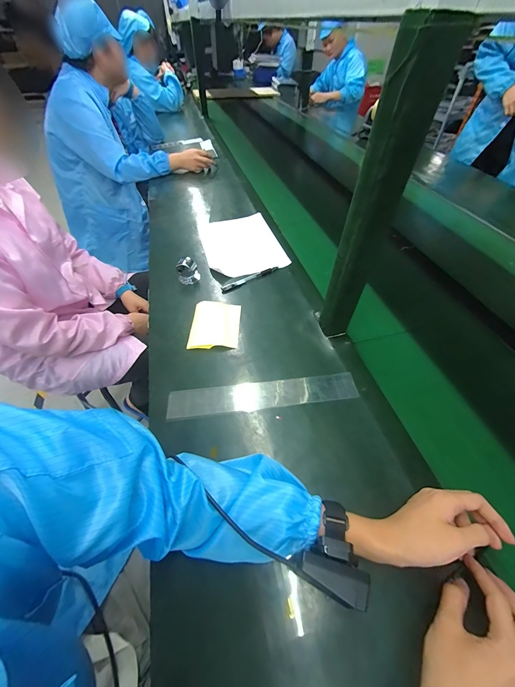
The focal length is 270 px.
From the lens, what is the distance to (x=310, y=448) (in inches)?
15.82

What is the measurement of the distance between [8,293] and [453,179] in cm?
230.1

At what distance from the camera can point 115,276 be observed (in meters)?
0.879

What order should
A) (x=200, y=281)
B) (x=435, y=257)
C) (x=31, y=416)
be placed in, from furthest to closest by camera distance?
(x=435, y=257)
(x=200, y=281)
(x=31, y=416)

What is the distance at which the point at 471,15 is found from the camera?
223 millimetres

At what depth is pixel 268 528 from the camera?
0.932 ft

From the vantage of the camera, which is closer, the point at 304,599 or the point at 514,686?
the point at 514,686

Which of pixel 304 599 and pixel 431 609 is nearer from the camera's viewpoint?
pixel 431 609

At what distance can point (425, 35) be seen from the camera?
231 mm

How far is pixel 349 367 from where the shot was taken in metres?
0.487

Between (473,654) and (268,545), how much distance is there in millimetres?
194

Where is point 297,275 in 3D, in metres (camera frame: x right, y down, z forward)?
(0.098, -0.166, 0.652)

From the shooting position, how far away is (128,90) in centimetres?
124.6

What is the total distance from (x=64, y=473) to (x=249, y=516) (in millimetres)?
184

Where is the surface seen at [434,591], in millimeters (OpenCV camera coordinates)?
(190, 267, 286)

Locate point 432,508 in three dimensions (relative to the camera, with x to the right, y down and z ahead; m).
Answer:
(0.191, 0.180, 0.291)

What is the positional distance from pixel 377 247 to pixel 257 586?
46.5cm

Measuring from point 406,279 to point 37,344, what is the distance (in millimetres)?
919

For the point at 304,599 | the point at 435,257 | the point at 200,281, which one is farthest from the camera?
the point at 435,257

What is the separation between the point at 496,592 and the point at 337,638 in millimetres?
176

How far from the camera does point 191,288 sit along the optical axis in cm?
65.3

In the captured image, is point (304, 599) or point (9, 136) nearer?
point (304, 599)

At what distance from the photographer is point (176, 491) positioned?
0.936 ft
